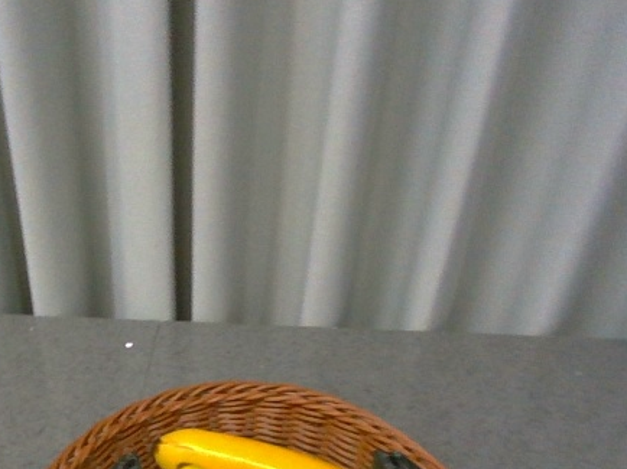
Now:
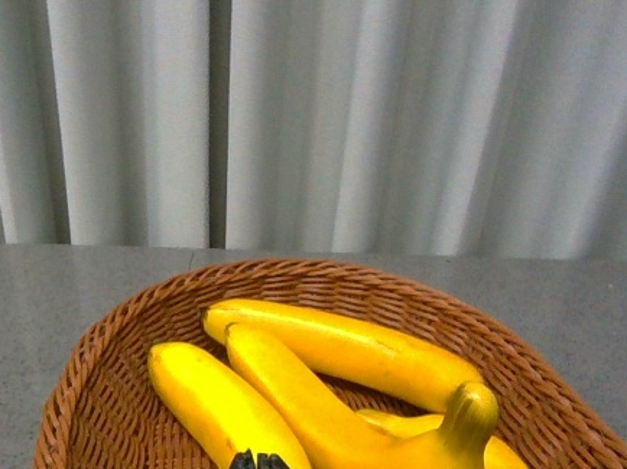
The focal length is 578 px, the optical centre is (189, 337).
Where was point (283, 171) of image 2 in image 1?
[251, 244]
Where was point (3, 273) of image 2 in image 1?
out of view
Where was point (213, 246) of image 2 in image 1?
[179, 316]
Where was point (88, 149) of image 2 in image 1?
[49, 223]
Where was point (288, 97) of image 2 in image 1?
[255, 173]
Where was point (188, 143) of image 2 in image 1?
[152, 220]
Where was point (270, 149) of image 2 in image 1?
[237, 224]
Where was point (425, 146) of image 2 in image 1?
[396, 222]
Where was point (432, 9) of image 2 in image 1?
[403, 92]
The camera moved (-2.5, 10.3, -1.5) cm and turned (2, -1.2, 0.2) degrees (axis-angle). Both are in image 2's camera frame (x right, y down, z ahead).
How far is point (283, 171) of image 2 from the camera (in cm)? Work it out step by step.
In image 1: (251, 244)
Lens distortion: small
With the camera's turn undone = (251, 244) rotated by (-2, 1.2, -0.2) degrees = (263, 264)
Parallax in y = 264 - 171 = 93 px
Pixels from centre = 264 - 337 = -73 px
Depth = (focal length * move down - pixels from centre * move ahead) / parallax = (578 * 10.3 - (-73) * (-1.5)) / 93 = (5953.4 - 109.5) / 93 = 5843.9 / 93 = 62.8 cm
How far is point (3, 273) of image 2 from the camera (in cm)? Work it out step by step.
In image 1: out of view, so can't triangulate
Depth by eye ≈ 57.9 cm
